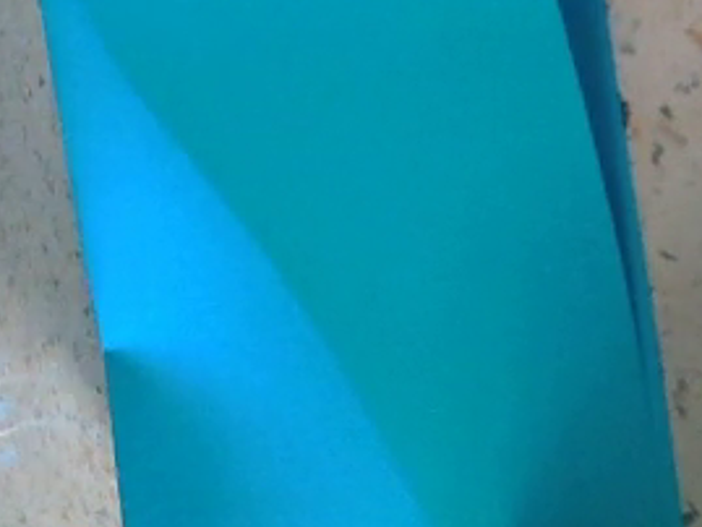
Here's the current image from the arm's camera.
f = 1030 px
Input: How far is the sheet at pixel x=337, y=212 from where the picture was taken? I need it in inches. Round it.
Output: 4
Input: From where this photo was taken, how far away is the surface at x=606, y=468? I need it in inches. Round it.
Output: 3
Input: I'm checking: the surface at x=403, y=157 further than 3 in from the camera? Yes or no?
Output: yes
Input: Tell me how far into the scene the surface at x=538, y=202 sits, measured from the camera. I need it in inches. Round it.
Output: 3
Input: Can you estimate how far the surface at x=40, y=483 is from the sheet at pixel x=337, y=212? I need it in inches. Round it.
Output: 8
